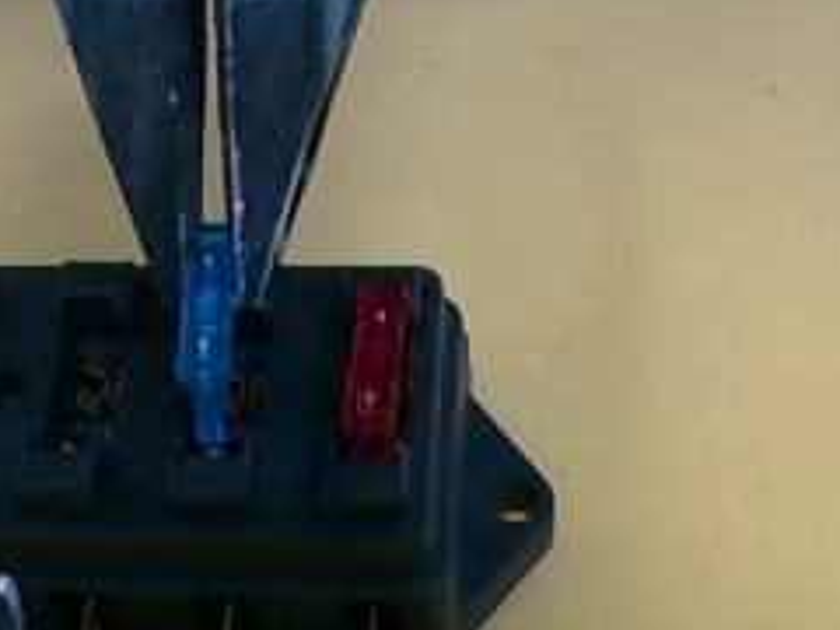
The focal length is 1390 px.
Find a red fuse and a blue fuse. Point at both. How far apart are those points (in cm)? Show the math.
Red fuse: at (383, 309), depth ≈ 14.4 cm
Blue fuse: at (211, 267), depth ≈ 14.2 cm
Offset in the image plane ≈ 1.8 cm
Depth offset = 14.4 - 14.2 = 0.2 cm
Total distance = √(offset in the image plane² + depth offset²) = √(1.8² + 0.2²) = 1.8 cm
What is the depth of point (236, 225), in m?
0.143
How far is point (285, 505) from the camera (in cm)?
13.8
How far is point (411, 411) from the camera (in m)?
0.141
